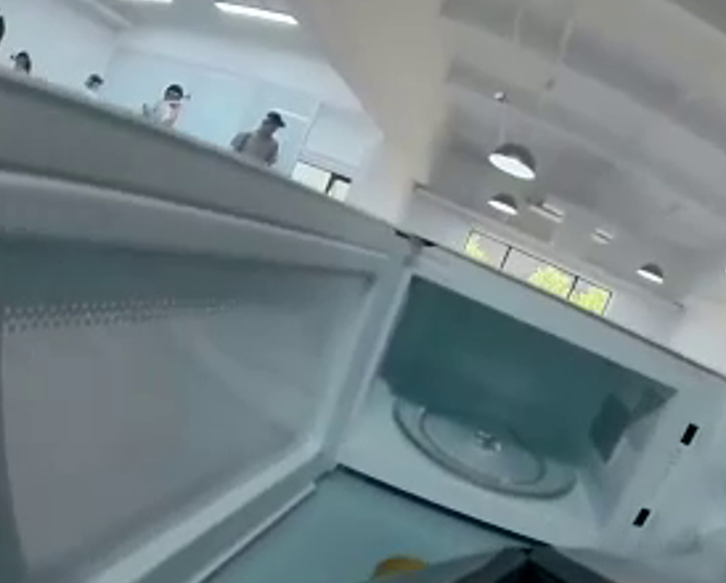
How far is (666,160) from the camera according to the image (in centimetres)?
402.0

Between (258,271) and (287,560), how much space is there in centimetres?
21.9

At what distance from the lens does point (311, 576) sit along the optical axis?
26.9 cm

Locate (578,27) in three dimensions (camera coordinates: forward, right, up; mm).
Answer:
(3337, 1905, 2766)

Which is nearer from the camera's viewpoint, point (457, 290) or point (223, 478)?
point (223, 478)

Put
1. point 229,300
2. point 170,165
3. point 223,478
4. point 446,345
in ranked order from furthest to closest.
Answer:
point 446,345, point 223,478, point 229,300, point 170,165

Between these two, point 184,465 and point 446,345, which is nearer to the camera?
point 184,465

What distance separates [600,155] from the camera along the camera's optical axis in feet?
15.64

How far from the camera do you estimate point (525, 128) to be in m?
5.25

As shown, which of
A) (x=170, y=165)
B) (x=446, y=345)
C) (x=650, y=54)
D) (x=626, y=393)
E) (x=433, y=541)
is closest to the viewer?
(x=170, y=165)

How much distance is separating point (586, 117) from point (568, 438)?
515.7 cm

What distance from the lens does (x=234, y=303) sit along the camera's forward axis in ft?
0.69

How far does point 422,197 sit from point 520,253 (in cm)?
200.0

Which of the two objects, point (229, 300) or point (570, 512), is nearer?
point (229, 300)

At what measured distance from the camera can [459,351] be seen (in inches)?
23.78

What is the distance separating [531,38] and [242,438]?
4.94 metres

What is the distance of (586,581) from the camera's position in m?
0.07

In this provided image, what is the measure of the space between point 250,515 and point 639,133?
540.0 centimetres

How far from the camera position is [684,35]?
253.4 centimetres

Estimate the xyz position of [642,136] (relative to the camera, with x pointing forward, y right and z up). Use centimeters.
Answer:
(398.0, 319.8, 205.7)

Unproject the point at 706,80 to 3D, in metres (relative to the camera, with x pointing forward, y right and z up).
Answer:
(2.765, 3.056, 2.257)

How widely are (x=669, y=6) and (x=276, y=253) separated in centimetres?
403.2

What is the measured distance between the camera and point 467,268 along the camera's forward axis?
1.142ft
